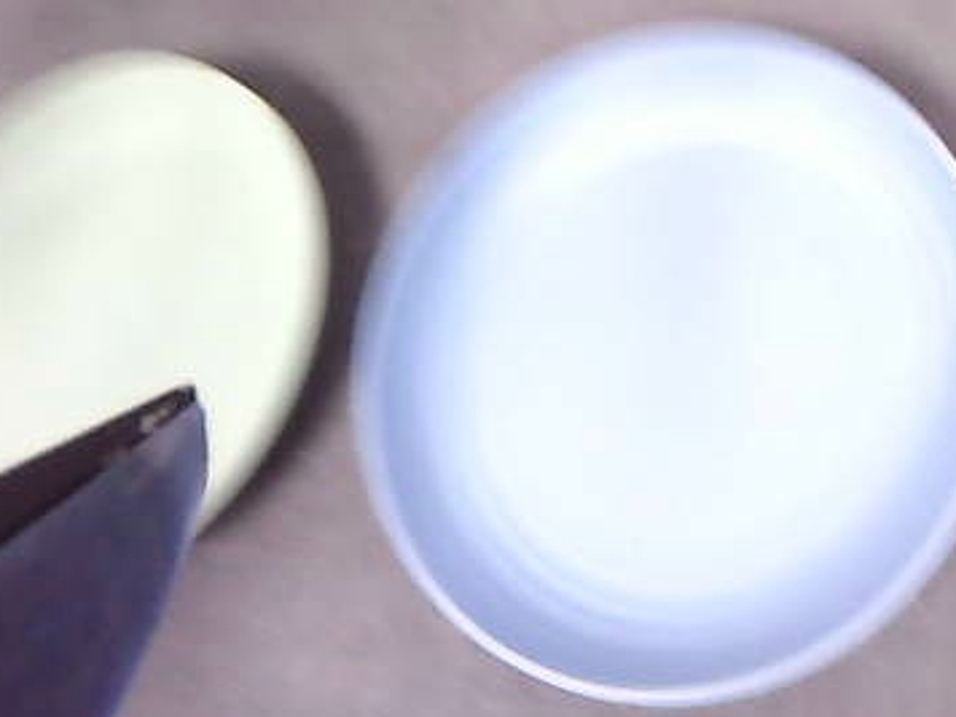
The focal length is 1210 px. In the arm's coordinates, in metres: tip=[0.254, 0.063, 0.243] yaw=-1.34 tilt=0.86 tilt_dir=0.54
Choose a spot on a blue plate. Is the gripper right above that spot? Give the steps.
Blue plate: pixel (680, 355)
Going straight down, the gripper lands at: (918, 622)
Error right in the image ~ -0.065 m
Error up in the image ~ 0.080 m
Image right, in the arm's axes = (cos(yaw), sin(yaw)) = (cos(-1.34), sin(-1.34)) = (0.229, -0.973)
Image up, in the arm's axes = (-sin(yaw), cos(yaw)) = (0.973, 0.229)
Move = error right * image right + error up * image up = -0.065 * (0.229, -0.973) + 0.080 * (0.973, 0.229) = (0.063, 0.082) m
Goal = tip + move = (0.254, 0.063) + (0.063, 0.082) = (0.317, 0.145) m
Distance to move = sqrt(0.063**2 + 0.082**2) = 0.103 m
Lined up (within 0.02 m)? 0.103 >= 0.02, so no
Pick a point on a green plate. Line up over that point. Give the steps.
Green plate: pixel (89, 259)
Going straight down, the gripper lands at: (918, 622)
Error right in the image ~ -0.308 m
Error up in the image ~ 0.142 m
Image right, in the arm's axes = (cos(yaw), sin(yaw)) = (cos(-1.34), sin(-1.34)) = (0.229, -0.973)
Image up, in the arm's axes = (-sin(yaw), cos(yaw)) = (0.973, 0.229)
Move = error right * image right + error up * image up = -0.308 * (0.229, -0.973) + 0.142 * (0.973, 0.229) = (0.068, 0.332) m
Goal = tip + move = (0.254, 0.063) + (0.068, 0.332) = (0.322, 0.395) m
Distance to move = sqrt(0.068**2 + 0.332**2) = 0.339 m
Lined up before moving (within 0.02 m)? 0.339 >= 0.02, so no
